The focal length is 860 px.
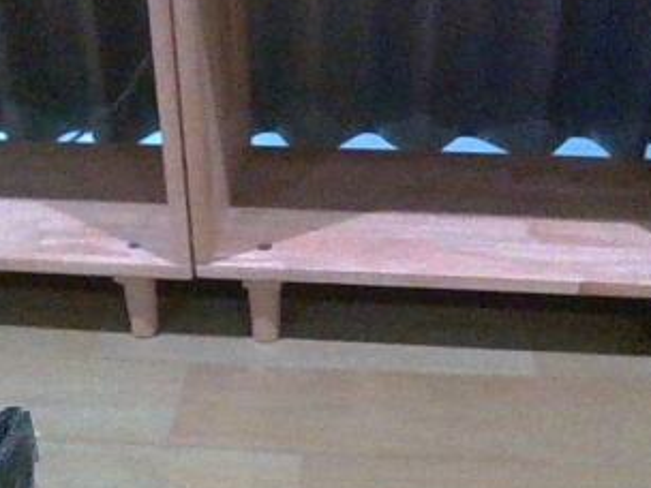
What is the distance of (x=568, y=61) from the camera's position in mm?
1068

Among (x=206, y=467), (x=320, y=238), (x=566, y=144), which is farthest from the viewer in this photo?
(x=566, y=144)

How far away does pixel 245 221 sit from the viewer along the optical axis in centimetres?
98.1

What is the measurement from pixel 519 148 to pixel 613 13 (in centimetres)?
20.0

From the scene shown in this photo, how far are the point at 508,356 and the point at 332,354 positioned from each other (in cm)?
19.5

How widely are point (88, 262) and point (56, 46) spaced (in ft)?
1.090

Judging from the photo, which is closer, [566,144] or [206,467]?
[206,467]

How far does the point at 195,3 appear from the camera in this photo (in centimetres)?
75.9

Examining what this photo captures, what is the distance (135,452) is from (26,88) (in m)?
0.538

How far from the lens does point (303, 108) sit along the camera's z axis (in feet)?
3.611

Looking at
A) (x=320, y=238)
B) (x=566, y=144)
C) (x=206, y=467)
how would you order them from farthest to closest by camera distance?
(x=566, y=144) → (x=320, y=238) → (x=206, y=467)

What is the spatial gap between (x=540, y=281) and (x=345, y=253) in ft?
0.679

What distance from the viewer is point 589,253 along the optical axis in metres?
0.924

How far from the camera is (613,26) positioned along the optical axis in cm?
103.7

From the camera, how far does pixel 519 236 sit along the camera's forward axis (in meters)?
0.957

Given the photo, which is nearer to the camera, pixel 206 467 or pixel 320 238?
pixel 206 467

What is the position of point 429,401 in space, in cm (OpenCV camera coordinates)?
(10.8, 16.4, 89.2)

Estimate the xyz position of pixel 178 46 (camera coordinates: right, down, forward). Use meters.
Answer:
(-0.133, -0.180, 0.772)

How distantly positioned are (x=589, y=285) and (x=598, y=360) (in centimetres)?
11.2

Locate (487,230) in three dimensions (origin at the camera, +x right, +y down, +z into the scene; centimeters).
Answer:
(18.3, -1.6, 97.0)

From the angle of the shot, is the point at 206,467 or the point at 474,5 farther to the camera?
the point at 474,5

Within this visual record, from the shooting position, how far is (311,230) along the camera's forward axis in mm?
971

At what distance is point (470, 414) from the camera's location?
87.7cm
